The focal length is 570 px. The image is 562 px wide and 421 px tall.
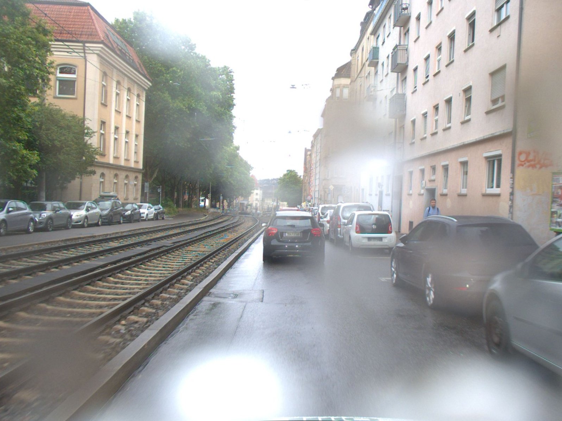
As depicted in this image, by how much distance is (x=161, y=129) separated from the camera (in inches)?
2886

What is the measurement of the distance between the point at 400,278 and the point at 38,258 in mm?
9658

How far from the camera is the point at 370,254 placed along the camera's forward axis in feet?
63.5

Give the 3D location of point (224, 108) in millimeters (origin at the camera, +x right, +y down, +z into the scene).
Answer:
(-7728, -13353, 77953)

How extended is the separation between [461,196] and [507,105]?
5.20 meters

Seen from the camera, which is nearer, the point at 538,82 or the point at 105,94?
the point at 538,82

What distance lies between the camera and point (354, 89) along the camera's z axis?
6119 centimetres

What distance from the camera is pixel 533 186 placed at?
55.5 feet

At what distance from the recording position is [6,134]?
29944mm

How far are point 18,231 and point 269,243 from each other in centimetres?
1413

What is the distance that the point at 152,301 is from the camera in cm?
909

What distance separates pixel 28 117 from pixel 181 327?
90.0 ft

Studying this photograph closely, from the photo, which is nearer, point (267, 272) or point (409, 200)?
point (267, 272)

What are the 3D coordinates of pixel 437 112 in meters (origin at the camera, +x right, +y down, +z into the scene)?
(7.55, -4.52, 27.01)

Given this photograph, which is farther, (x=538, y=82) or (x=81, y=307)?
(x=538, y=82)

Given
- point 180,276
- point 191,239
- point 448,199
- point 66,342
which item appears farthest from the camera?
point 191,239

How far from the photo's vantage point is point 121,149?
2196 inches

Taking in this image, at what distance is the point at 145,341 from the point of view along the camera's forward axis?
599cm

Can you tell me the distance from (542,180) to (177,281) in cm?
1150

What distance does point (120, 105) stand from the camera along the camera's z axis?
181 feet

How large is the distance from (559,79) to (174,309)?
14.1 metres

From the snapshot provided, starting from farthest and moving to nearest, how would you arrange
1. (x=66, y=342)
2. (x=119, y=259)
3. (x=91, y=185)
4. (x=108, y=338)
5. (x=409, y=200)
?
(x=91, y=185) → (x=409, y=200) → (x=119, y=259) → (x=108, y=338) → (x=66, y=342)

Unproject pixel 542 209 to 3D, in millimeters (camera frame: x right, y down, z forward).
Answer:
(7927, -33, 16892)
